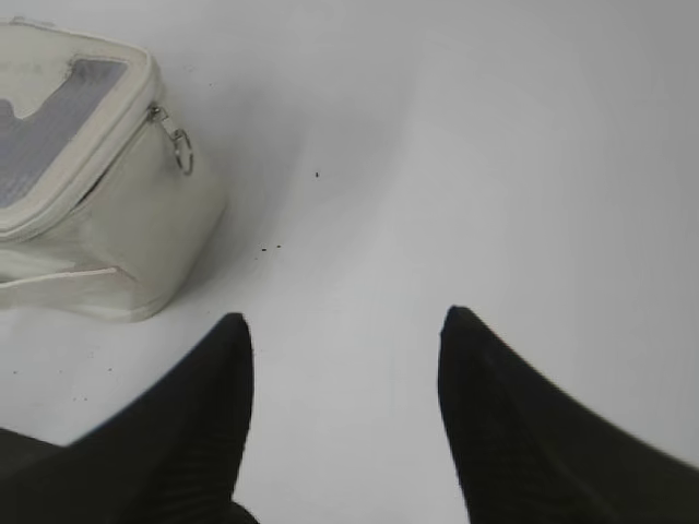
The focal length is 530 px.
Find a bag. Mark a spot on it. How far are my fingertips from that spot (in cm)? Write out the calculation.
Where the fingertips would meet: pixel (346, 354), depth ≈ 12.1 cm
Bag: pixel (98, 209), depth ≈ 28.9 cm
Ahead = object depth - fingertip depth = 28.9 - 12.1 = 16.8 cm
Right of the fingertips ≈ -13.5 cm
Down from the fingertips ≈ -4.3 cm
Straight-line distance = √(ahead² + right² + down²) = √(16.8² + (-13.5)² + (-4.3)²) = 22.0 cm
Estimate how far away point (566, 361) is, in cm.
32.2
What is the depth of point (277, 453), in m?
0.326
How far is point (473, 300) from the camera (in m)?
0.347
